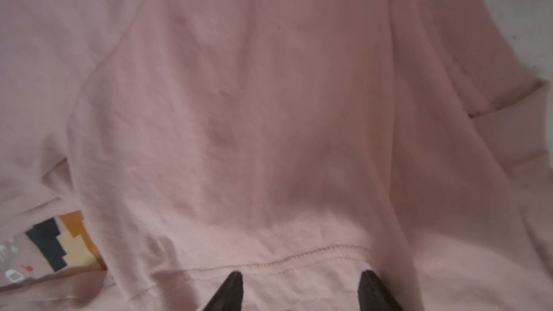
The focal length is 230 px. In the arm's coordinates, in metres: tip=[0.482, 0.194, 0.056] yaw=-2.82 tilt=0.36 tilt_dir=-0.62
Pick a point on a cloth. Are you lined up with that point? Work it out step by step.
Cloth: pixel (274, 101)
Going straight down, the gripper lands at: (309, 249)
Gap right in the image: about -0.016 m
Gap up in the image: about 0.068 m
Image right, in the arm's axes = (cos(yaw), sin(yaw)) = (cos(-2.82), sin(-2.82)) = (-0.949, -0.316)
Image up, in the arm's axes = (-sin(yaw), cos(yaw)) = (0.316, -0.949)
Move = gap right * image right + gap up * image up = -0.016 * (-0.949, -0.316) + 0.068 * (0.316, -0.949) = (0.037, -0.059) m
Goal = tip + move = (0.482, 0.194) + (0.037, -0.059) = (0.519, 0.135) m
Distance to move = sqrt(0.037^2 + (-0.059)^2) = 0.070 m
Lined up (within 0.02 m)? 0.070 >= 0.02, so no
